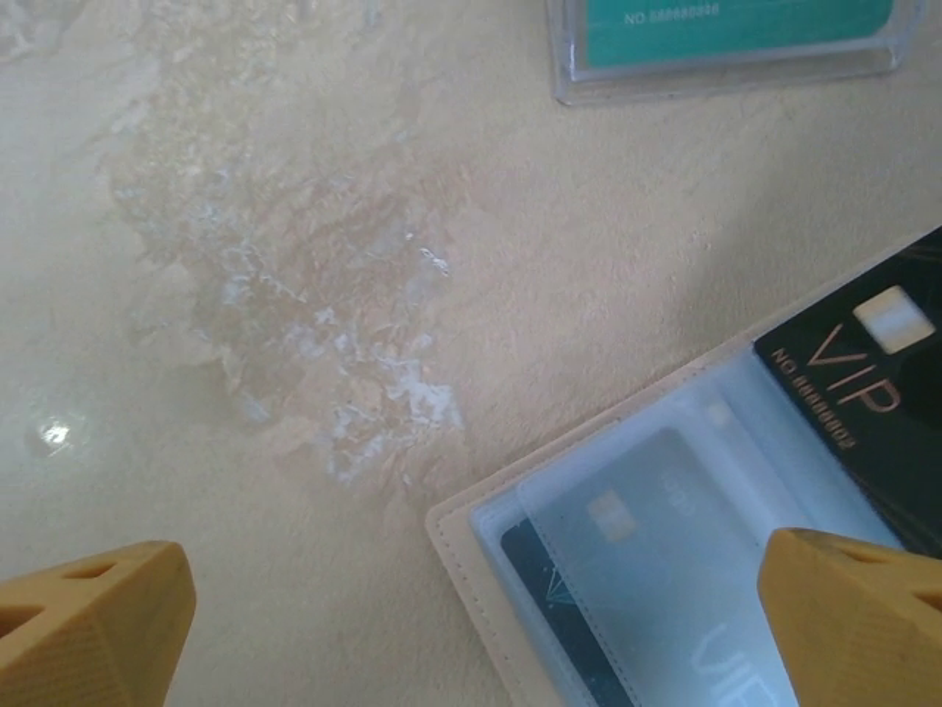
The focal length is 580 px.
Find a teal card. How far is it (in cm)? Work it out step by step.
Position in the image: (626, 33)
Opposite edges: (582, 33), (875, 33)
Size in pixels = 875 - 582 = 293 px
Physical size: about 8.9 cm
Depth = focal length * physical size / size in pixels = 580 * 8.9 / 293 = 17.6 cm
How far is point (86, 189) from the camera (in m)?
0.198
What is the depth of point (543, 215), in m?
0.177
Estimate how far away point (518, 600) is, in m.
0.140
